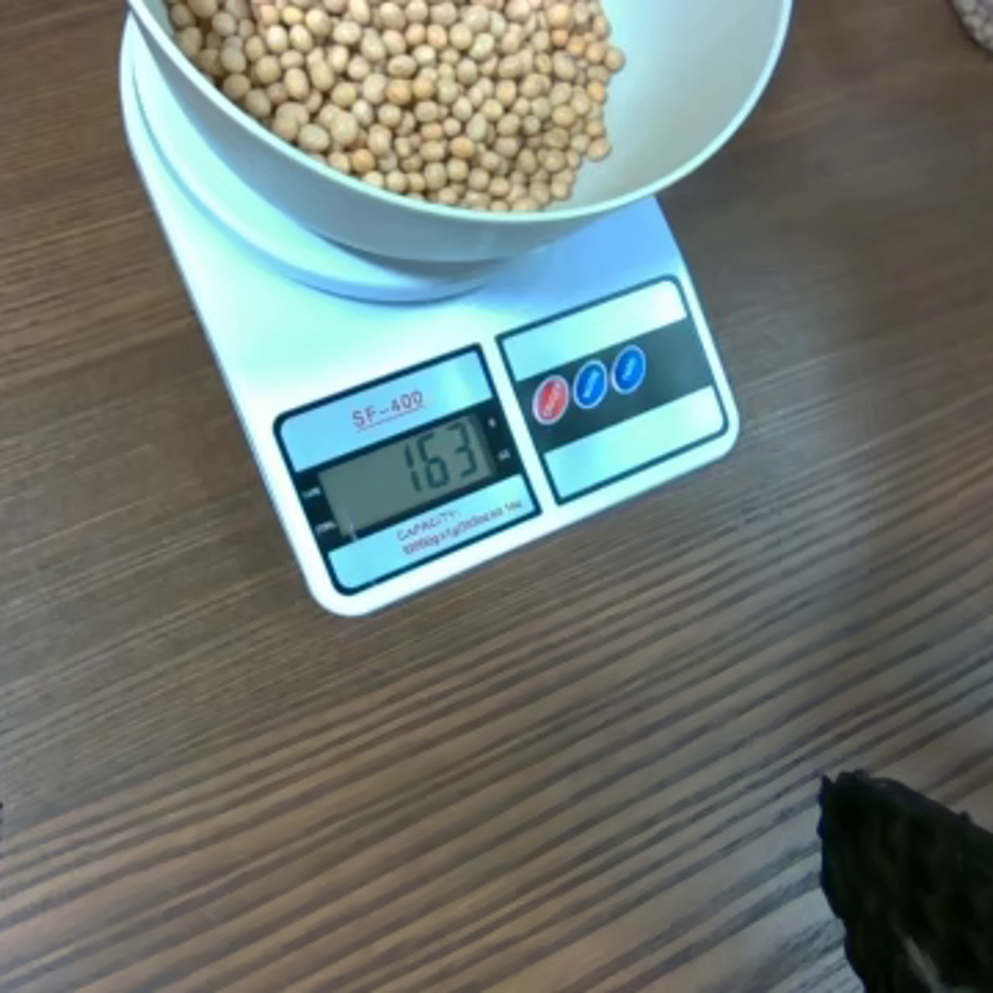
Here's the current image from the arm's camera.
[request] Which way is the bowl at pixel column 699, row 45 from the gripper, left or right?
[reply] Right.
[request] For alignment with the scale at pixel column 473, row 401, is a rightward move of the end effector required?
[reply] Yes.
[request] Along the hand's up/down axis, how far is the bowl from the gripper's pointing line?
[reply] 0.076 m up.
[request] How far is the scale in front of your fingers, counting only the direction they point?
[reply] Roughly 0.184 m.
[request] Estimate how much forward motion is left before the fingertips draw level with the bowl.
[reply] Roughly 0.199 m.
